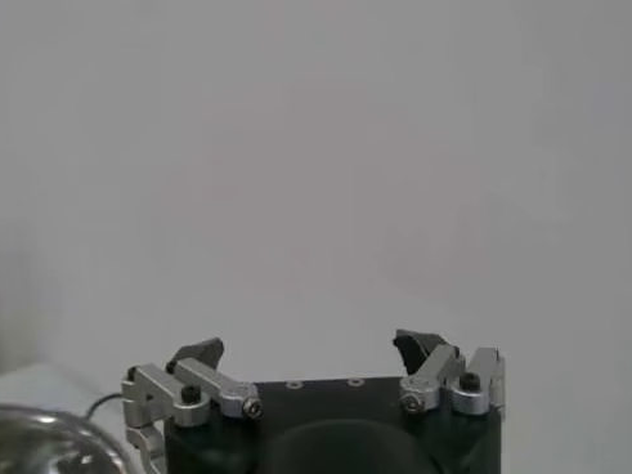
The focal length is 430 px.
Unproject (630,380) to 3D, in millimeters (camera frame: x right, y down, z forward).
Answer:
(235, 108, 328)

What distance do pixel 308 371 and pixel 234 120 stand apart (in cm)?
30.1

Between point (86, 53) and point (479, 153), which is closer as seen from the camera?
point (479, 153)

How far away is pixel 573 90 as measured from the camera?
0.33 metres

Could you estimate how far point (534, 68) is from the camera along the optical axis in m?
0.34

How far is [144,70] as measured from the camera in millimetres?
563

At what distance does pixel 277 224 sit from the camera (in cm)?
47.3

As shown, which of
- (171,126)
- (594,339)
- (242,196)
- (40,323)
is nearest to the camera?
(594,339)

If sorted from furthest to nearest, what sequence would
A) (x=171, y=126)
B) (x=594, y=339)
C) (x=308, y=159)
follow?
(x=171, y=126)
(x=308, y=159)
(x=594, y=339)

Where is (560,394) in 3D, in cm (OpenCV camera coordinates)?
(19.8, 12.8, 35.3)

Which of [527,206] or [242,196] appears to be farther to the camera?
[242,196]

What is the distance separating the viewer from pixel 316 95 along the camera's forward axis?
1.437 feet

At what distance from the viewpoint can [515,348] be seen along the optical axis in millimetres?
366

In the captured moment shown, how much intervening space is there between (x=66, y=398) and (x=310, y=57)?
2.221ft

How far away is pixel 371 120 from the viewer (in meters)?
0.41

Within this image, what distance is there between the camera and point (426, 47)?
14.98 inches

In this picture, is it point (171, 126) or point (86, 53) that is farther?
point (86, 53)

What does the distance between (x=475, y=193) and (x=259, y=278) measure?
0.831ft

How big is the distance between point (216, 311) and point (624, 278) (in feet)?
1.38

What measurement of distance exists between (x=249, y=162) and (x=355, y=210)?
14.5 centimetres

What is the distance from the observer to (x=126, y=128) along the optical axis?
0.59 metres

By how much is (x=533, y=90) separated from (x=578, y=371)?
0.22m

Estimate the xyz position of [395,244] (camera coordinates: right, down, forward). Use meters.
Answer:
(0.075, 0.007, 0.407)
